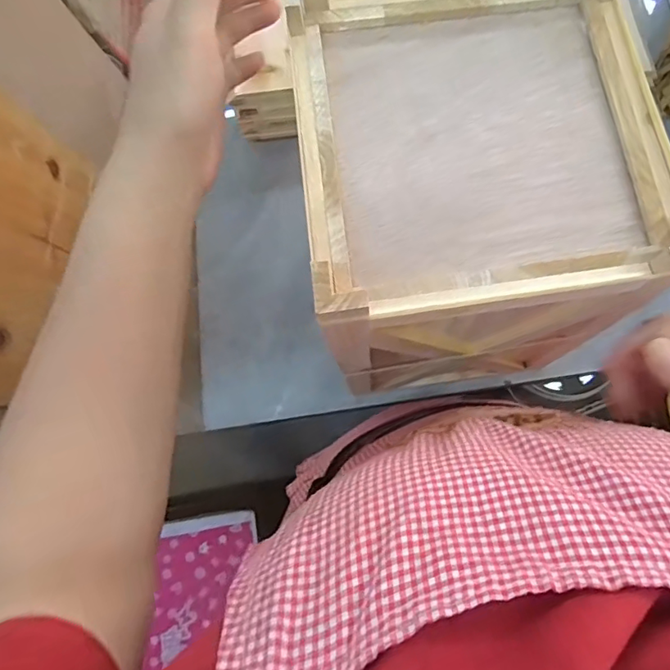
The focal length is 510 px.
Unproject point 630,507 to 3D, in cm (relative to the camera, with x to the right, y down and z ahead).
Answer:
(11.8, 6.7, 19.6)

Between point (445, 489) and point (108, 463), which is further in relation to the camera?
point (108, 463)

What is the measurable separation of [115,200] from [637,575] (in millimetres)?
279

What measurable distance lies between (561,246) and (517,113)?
9.0 cm

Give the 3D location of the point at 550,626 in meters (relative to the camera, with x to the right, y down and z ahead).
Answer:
(0.067, 0.087, 0.159)

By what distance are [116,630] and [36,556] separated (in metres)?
0.055

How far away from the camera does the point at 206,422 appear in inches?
28.33

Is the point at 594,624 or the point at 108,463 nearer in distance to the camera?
the point at 594,624

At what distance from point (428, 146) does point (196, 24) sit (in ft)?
0.457

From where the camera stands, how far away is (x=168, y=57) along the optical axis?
249 millimetres

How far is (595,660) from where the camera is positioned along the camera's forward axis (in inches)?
5.90

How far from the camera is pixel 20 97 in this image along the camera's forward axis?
20.52 inches

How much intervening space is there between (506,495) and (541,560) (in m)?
0.030

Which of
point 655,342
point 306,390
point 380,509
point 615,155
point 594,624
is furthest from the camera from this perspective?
point 306,390

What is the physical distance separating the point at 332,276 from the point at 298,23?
15.9 cm

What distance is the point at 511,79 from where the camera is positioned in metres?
0.288

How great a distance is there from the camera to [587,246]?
0.889ft

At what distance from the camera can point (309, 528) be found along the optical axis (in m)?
0.222

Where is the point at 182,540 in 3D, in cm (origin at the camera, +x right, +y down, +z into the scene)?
(-23.9, 32.9, 95.0)

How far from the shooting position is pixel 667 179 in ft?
0.840

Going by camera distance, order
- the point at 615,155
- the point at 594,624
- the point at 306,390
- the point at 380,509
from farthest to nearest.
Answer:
the point at 306,390, the point at 615,155, the point at 380,509, the point at 594,624

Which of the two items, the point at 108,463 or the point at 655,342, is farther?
the point at 108,463

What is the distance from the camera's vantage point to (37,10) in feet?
1.836
